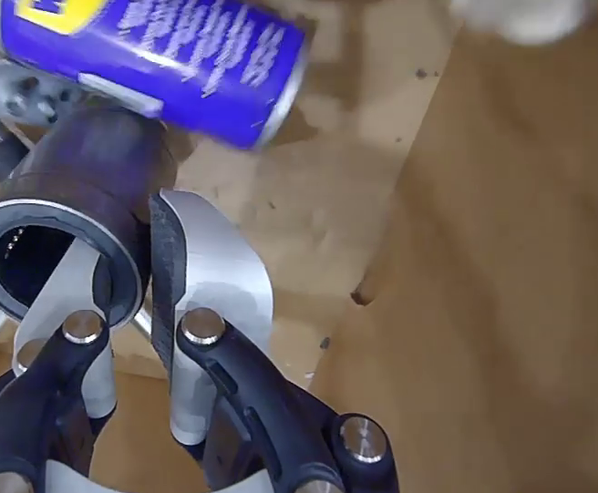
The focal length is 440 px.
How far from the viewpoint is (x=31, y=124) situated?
0.148 meters

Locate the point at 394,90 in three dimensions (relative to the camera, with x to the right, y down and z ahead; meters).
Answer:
(0.035, -0.060, 0.182)

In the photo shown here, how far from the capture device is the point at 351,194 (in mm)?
204

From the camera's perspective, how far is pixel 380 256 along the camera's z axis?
0.216 metres

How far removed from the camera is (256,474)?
70mm

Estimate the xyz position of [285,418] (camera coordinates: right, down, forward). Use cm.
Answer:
(-0.3, 2.8, 7.4)

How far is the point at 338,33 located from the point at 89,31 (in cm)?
9.3

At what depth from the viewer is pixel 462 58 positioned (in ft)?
0.559

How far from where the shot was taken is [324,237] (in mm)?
214

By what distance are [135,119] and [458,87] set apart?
0.118m

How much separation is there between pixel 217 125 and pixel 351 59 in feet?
0.232

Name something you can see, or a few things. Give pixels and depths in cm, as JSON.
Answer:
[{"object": "dark hollow cylinder", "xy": [77, 198], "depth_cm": 9.3}, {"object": "blue spray can", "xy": [153, 35], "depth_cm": 11.3}]

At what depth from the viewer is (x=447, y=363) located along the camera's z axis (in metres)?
0.163

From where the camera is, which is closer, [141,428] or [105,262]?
[105,262]

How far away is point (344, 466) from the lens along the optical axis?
0.074 m

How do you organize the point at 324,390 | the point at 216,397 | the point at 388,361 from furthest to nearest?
1. the point at 324,390
2. the point at 388,361
3. the point at 216,397

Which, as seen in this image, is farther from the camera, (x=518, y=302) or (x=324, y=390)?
(x=324, y=390)

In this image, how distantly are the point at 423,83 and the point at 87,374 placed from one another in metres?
0.162
